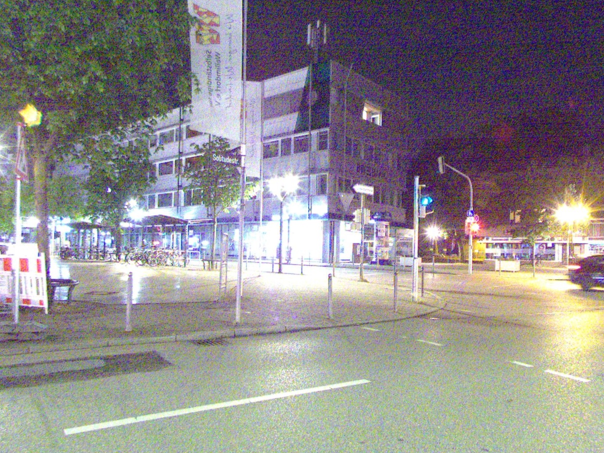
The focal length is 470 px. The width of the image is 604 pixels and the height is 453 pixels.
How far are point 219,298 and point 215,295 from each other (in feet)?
1.90

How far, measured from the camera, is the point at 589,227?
160 feet

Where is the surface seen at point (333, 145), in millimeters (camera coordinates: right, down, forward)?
(2640, -6533, 40002)

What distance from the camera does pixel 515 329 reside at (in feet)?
28.4

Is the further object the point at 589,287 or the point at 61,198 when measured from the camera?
the point at 61,198

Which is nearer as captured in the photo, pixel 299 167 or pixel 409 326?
pixel 409 326

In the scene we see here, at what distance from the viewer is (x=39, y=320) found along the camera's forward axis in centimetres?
777

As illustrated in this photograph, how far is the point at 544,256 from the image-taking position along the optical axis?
171 ft

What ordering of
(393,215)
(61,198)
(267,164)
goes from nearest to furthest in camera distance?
(61,198)
(267,164)
(393,215)

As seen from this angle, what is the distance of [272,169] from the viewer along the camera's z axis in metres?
42.0

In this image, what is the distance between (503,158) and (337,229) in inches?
1209

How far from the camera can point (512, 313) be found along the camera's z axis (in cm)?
1068

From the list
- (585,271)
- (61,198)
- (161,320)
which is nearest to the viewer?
(161,320)

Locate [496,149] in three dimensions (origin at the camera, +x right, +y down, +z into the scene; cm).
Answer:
(2950, -1119, 7288)

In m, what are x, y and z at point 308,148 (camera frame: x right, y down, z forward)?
(0.47, -6.25, 39.34)

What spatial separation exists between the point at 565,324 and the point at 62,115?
10296mm

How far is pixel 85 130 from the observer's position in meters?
9.55

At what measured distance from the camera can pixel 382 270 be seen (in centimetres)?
2668

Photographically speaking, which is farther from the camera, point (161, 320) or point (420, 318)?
point (420, 318)

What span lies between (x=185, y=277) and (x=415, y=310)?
889 centimetres

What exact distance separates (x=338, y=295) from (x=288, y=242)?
82.3 feet

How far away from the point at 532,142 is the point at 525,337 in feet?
221

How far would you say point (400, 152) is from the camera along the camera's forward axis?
48.6 m
